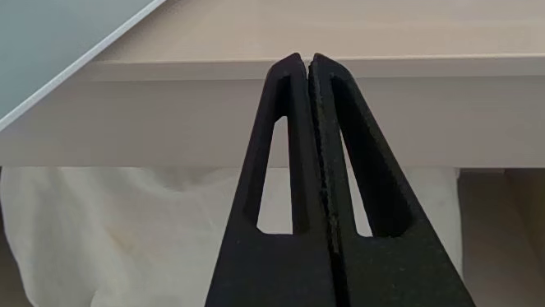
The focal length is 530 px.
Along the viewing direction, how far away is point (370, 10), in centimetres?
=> 33.9 centimetres or so.
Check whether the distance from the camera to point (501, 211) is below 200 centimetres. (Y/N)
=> Y
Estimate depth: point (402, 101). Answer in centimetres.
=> Estimated at 32.6 centimetres.
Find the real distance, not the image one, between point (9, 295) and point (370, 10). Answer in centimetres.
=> My estimate is 67.5 centimetres.
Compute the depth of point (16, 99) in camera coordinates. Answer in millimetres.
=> About 232 millimetres.
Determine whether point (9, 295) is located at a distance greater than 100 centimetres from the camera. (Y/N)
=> N
